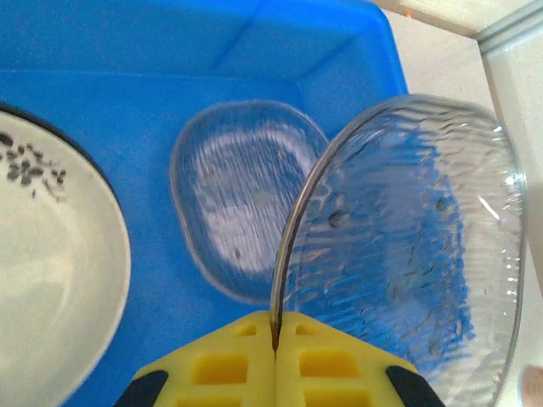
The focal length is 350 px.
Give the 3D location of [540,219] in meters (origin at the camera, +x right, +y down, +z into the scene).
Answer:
(0.433, 0.026, 0.556)

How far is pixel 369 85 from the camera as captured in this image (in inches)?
10.45

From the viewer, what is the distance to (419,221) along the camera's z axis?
0.501 feet

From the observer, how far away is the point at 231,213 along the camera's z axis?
0.25 metres

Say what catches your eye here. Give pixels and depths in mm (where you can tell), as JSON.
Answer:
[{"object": "clear ribbed plate", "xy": [404, 246]}, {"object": "beige speckled plate", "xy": [40, 273], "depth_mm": 182}]

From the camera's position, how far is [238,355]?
2.79 inches

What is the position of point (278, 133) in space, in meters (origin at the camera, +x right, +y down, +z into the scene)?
(0.006, -0.055, 0.275)

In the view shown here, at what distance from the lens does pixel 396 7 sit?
1.496 ft

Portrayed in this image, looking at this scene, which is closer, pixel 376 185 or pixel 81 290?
pixel 376 185

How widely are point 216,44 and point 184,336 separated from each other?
0.619 ft

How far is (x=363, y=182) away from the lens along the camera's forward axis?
5.17 inches

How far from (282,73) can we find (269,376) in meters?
0.27

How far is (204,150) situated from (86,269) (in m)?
0.10

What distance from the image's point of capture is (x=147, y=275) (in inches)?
8.59

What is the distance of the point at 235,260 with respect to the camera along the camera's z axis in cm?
24.1

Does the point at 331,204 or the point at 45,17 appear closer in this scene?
the point at 331,204

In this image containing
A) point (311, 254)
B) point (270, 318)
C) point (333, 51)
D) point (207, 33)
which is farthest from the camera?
point (333, 51)

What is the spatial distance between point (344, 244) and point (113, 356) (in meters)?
0.16
